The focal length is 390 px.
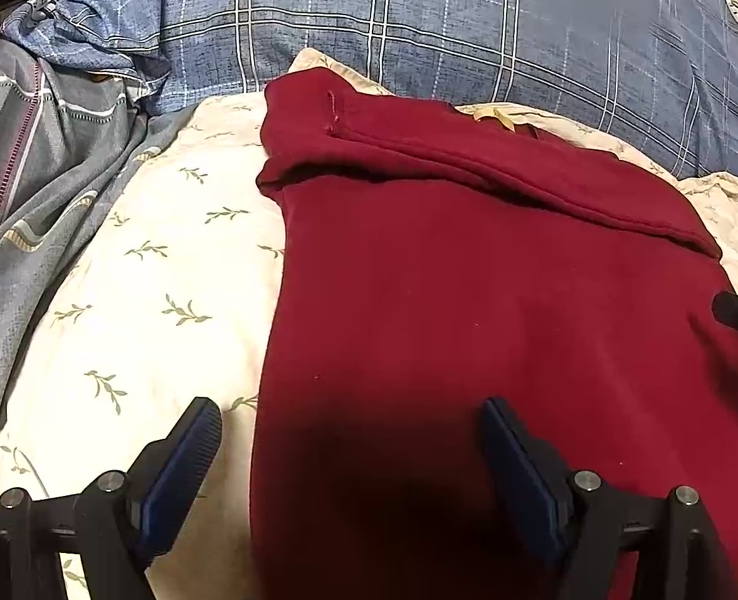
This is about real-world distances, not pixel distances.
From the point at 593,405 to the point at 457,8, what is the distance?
38.5cm

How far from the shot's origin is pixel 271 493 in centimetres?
9.5

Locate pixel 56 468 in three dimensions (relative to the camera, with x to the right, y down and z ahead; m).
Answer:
(-0.104, 0.057, 0.089)

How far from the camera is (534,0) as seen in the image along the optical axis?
1.012 feet

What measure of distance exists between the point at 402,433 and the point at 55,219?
0.241 meters

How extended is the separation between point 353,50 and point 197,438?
0.357m

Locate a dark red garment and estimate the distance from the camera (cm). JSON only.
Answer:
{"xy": [481, 314], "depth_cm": 15.0}

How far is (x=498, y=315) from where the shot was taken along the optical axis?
0.151 metres

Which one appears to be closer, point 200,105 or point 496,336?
point 496,336

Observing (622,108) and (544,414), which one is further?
(622,108)

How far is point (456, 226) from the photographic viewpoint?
0.184 m

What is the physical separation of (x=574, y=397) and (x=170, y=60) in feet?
1.460

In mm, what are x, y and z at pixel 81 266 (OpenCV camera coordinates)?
(-141, -17, 153)

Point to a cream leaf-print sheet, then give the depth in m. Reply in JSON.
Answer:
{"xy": [149, 289], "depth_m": 0.142}

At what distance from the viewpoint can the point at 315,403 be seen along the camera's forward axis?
11.5 centimetres

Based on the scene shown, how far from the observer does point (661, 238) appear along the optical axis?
0.734ft

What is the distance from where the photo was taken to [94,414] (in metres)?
0.105

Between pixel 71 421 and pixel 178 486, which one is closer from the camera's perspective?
pixel 178 486

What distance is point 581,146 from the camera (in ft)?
1.230
